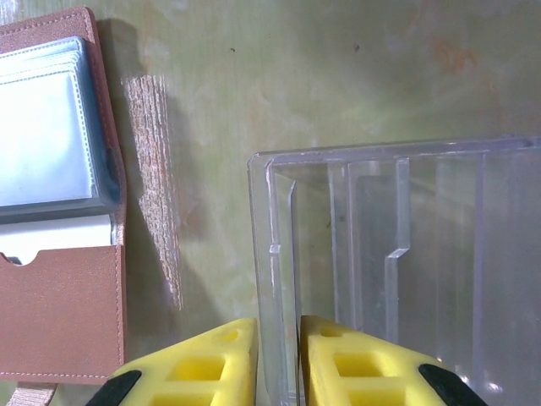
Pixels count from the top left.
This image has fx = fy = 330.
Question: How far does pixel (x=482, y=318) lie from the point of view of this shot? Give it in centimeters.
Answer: 12.2 cm

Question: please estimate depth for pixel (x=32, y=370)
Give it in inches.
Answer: 5.8 in

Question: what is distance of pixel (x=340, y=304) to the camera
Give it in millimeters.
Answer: 133 mm

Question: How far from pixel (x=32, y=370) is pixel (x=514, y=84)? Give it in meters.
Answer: 0.225 m

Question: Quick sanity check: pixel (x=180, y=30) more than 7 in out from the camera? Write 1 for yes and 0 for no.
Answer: 0

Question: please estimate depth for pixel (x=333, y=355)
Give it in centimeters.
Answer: 6.9 cm

